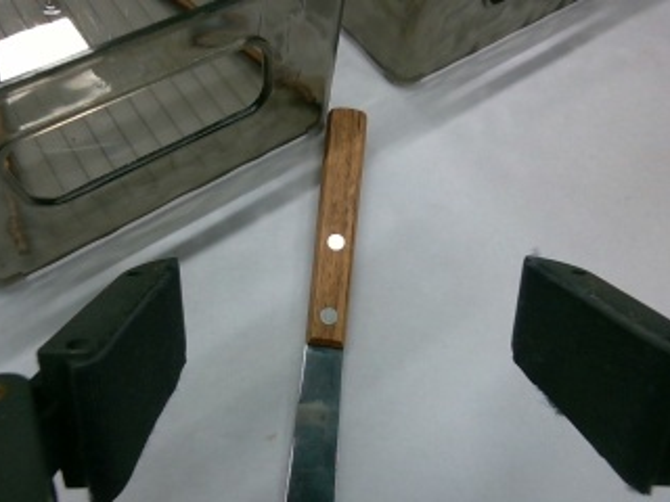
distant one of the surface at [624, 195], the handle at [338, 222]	The surface at [624, 195]
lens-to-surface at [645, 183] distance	20.6 centimeters
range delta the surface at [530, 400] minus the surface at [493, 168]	-4.2 centimeters
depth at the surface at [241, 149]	17.3 centimeters
